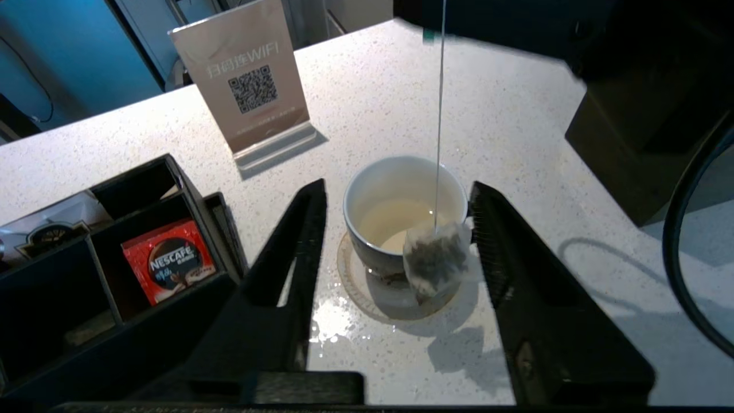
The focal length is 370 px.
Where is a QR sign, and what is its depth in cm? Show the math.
Pixel: (253, 85)
Opposite edges: (234, 97), (273, 82)
Apparent span = √((273 − 234)² + (97 − 82)²) = 42 px
Physical span ≈ 4.4 cm
Depth = focal length × physical span / apparent span = 370 × 4.4 / 42 = 38.8 cm
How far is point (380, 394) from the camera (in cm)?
29.7
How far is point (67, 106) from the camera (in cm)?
144.1
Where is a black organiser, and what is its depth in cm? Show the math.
Pixel: (75, 283)
Opposite edges: (63, 244), (177, 363)
Apparent span = √((177 − 63)² + (363 − 244)²) = 165 px
Physical span ≈ 13.1 cm
Depth = focal length × physical span / apparent span = 370 × 13.1 / 165 = 29.4 cm
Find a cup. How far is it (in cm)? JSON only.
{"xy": [388, 204], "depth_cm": 30.4}
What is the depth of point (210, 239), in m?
0.299
